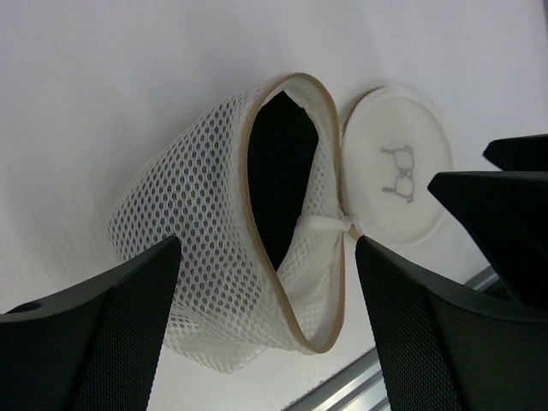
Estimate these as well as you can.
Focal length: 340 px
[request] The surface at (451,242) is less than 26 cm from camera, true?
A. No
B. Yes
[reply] A.
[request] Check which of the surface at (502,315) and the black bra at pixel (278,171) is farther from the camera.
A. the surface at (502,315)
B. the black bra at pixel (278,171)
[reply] B.
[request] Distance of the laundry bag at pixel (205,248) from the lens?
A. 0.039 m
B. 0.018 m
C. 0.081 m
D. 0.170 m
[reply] D.
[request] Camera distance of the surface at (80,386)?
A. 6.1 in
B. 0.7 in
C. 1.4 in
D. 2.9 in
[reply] D.
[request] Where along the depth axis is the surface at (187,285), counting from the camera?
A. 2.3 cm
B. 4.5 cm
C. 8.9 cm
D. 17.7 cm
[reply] D.
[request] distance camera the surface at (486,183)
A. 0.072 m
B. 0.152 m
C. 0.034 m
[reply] B.
